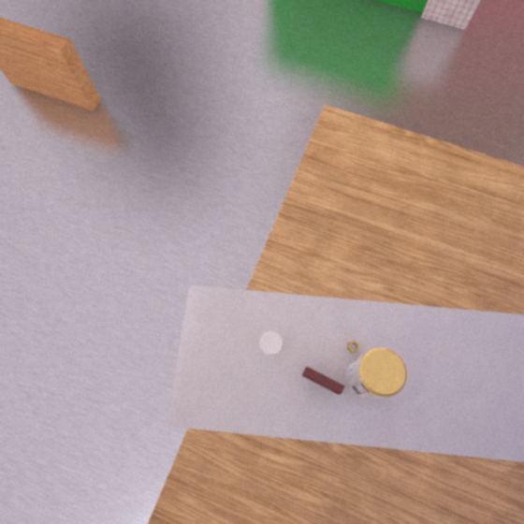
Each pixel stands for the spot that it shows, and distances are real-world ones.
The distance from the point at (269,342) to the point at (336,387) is 137 millimetres.
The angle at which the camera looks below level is 70 deg.
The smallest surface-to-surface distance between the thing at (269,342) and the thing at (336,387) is 54 millimetres.
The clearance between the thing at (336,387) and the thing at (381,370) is 12 millimetres.
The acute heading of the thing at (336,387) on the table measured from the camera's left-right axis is 27 deg.
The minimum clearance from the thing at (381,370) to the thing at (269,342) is 123 millimetres.
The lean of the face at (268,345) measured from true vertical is 89 deg.
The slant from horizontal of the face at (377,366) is 0 deg.
